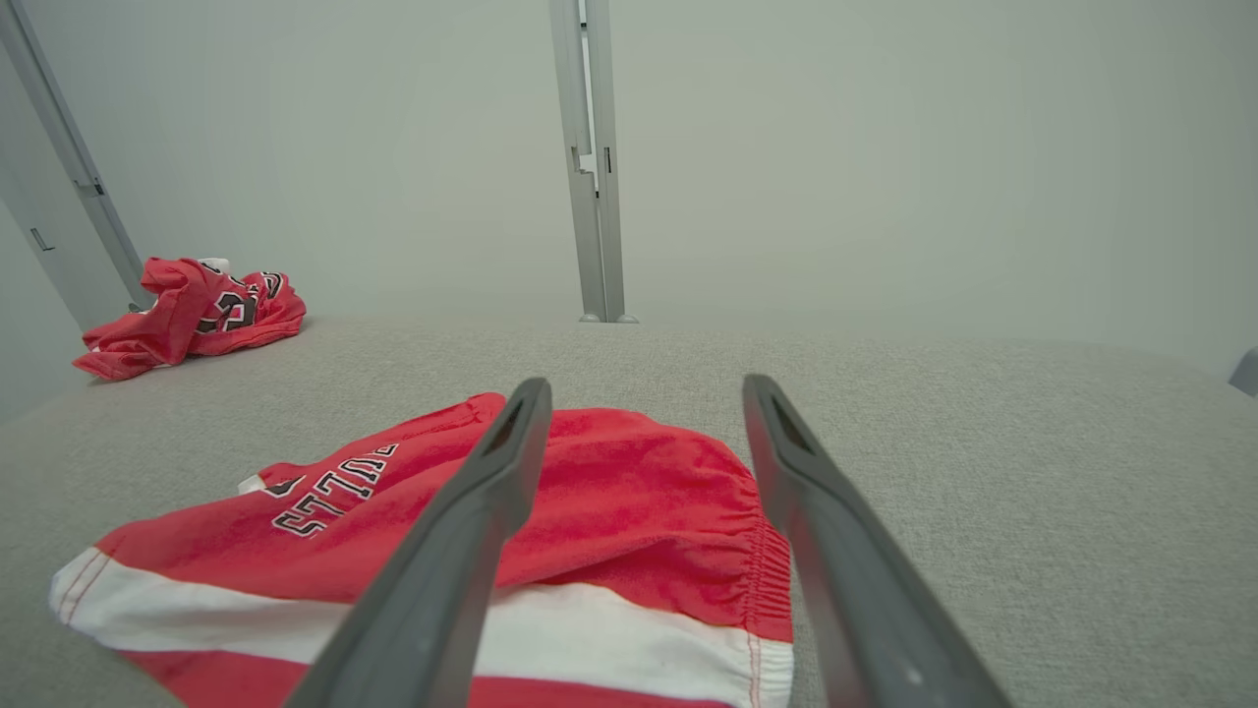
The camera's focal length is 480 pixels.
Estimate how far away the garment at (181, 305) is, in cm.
46.0
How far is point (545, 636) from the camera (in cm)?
16.5
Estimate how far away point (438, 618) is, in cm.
6.0
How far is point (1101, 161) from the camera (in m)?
0.577
